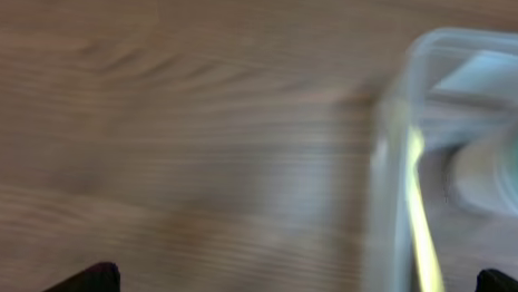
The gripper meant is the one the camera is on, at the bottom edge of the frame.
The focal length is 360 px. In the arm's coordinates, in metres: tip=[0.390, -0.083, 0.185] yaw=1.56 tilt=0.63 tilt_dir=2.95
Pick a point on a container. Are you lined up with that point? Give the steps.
Container: pixel (480, 78)
Spot straight below the gripper: (265, 235)
Error right in the picture ≈ 0.154 m
Error up in the picture ≈ 0.117 m
Picture right, in the arm's axes = (cos(yaw), sin(yaw)) = (cos(1.56), sin(1.56)) = (0.011, 1.000)
Picture up, in the arm's axes = (-sin(yaw), cos(yaw)) = (-1.000, 0.011)
Move = error right × picture right + error up × picture up = 0.154 × (0.011, 1.000) + 0.117 × (-1.000, 0.011) = (-0.115, 0.155) m
Goal = tip + move = (0.390, -0.083) + (-0.115, 0.155) = (0.275, 0.072) m
Distance to move = √((-0.115)² + 0.155²) = 0.193 m
Lined up (within 0.02 m)? 0.193 ≥ 0.02, so no
